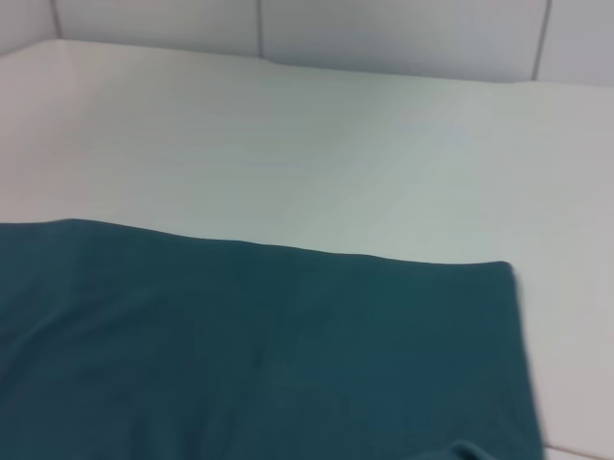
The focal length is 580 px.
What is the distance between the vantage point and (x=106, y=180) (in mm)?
555

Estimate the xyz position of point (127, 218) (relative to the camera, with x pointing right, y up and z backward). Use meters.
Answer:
(-0.158, 0.011, -0.496)

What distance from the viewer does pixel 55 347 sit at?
36.4 centimetres

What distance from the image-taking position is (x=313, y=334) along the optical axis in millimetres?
371

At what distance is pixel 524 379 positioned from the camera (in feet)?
1.11

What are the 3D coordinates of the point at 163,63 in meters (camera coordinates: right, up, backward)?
(-0.215, 0.242, -0.843)

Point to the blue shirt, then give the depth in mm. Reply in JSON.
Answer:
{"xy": [240, 344], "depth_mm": 364}

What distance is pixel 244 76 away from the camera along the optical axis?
794mm

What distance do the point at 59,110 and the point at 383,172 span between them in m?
0.41

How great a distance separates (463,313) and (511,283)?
5.2 cm

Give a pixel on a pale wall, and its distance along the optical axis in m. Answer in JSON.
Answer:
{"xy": [383, 33], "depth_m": 0.751}

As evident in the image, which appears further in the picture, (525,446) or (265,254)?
(265,254)

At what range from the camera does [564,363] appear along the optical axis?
349 millimetres

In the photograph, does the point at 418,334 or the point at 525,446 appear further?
the point at 418,334

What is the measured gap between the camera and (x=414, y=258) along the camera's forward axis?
44.0 cm

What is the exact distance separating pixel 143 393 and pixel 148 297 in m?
0.09

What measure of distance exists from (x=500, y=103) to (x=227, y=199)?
14.41 inches

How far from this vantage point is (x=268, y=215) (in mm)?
497
